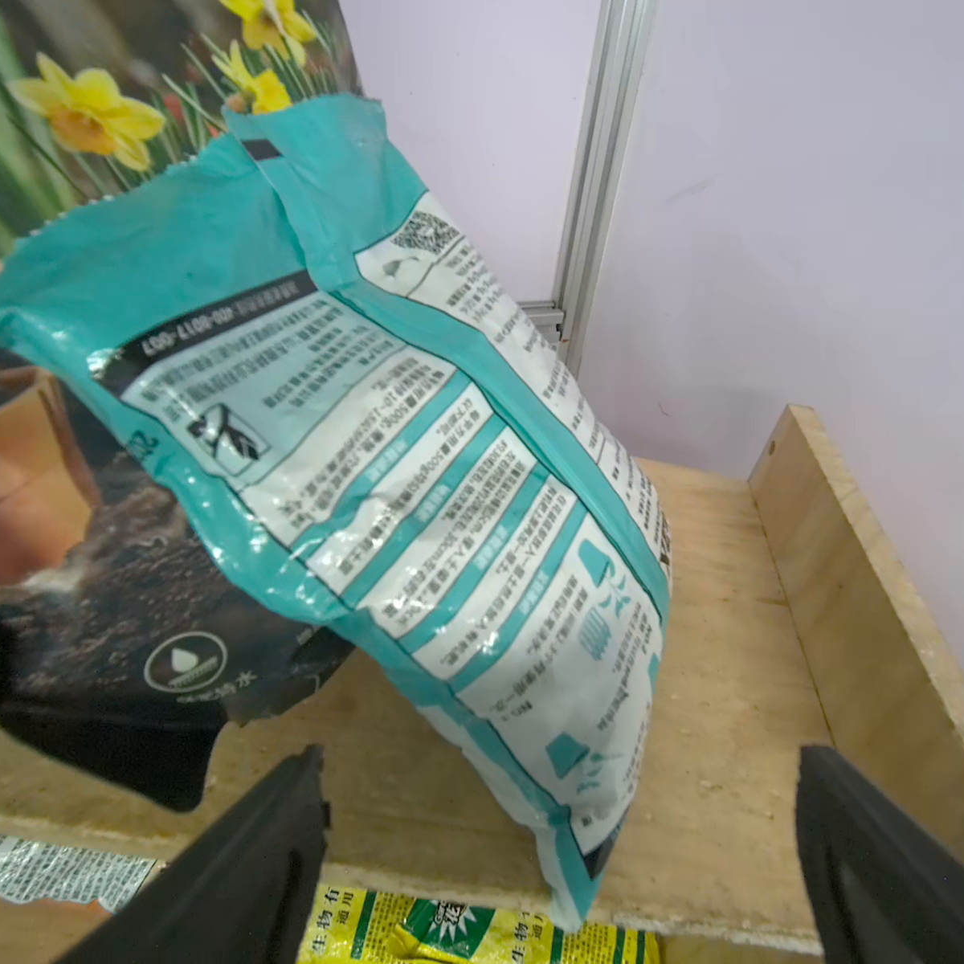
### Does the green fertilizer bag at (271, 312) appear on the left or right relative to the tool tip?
left

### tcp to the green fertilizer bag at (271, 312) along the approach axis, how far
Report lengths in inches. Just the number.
2.1

